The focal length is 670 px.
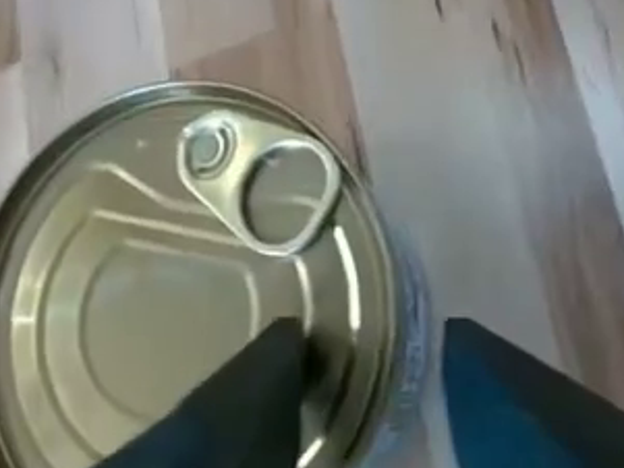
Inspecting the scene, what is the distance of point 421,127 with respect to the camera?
127mm

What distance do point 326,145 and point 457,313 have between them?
39 millimetres

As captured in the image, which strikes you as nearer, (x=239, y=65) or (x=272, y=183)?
(x=272, y=183)

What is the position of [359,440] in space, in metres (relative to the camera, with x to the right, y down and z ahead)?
(0.007, 0.030, 0.097)

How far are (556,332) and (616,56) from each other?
5.0 centimetres

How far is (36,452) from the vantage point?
11.2cm

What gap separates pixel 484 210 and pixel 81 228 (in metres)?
0.07

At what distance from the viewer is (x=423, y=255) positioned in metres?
0.12

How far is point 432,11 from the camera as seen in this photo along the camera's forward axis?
13.0cm

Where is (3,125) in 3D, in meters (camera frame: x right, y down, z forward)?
(-0.074, -0.026, 0.162)

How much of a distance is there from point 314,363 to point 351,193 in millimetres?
27

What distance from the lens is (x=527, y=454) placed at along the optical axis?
2.90 inches

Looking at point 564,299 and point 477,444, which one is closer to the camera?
point 477,444

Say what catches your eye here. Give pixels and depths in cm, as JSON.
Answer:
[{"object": "gold-top tin", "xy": [179, 305], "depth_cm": 11.0}]

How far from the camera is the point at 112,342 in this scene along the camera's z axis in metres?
0.11

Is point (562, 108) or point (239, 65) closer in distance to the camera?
point (562, 108)

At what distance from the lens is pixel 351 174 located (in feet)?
0.35

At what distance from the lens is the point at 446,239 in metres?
0.12
